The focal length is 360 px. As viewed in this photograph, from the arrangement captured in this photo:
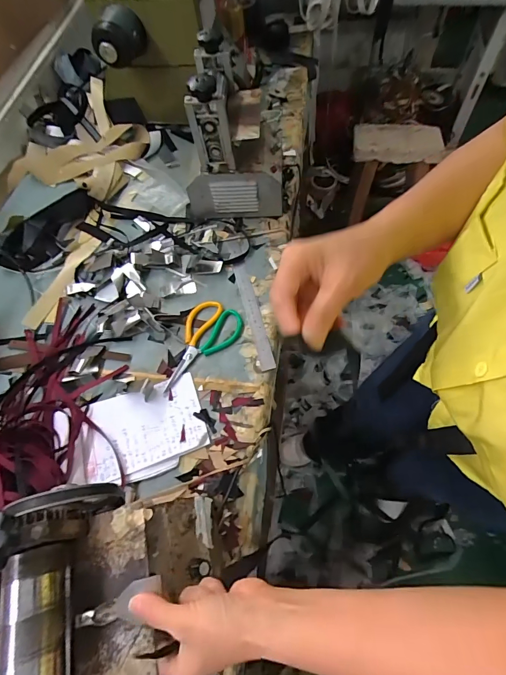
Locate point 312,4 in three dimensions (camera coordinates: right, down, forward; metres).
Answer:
(0.204, -1.153, 1.166)

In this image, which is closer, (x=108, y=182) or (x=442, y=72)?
(x=108, y=182)

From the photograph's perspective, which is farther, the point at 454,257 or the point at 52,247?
the point at 52,247

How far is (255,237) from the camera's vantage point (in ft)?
2.609

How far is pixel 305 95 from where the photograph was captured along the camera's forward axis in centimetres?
112.4

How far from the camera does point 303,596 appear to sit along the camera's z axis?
0.318 meters

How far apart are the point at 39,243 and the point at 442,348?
83.0 cm

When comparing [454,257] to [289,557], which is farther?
[289,557]

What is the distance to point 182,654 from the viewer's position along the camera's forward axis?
1.052ft

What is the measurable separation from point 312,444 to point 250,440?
2.255ft

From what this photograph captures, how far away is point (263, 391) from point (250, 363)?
0.058 meters

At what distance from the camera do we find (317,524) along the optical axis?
3.880ft

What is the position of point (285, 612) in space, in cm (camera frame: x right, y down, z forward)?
(2.7, 22.2, 30.5)

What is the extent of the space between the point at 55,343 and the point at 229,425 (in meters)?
0.384

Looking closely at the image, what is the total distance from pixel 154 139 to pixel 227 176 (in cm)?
36.0

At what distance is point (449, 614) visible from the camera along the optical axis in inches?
10.19

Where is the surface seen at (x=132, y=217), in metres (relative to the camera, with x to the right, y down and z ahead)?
(-0.278, -0.281, 0.831)

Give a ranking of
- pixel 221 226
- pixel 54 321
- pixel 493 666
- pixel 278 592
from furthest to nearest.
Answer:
1. pixel 221 226
2. pixel 54 321
3. pixel 278 592
4. pixel 493 666

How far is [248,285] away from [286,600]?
0.539 meters

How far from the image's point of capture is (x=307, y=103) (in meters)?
1.145

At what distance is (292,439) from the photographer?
124.1 centimetres

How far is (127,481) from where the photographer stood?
0.582 metres

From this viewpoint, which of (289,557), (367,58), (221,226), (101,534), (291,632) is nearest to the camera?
(291,632)
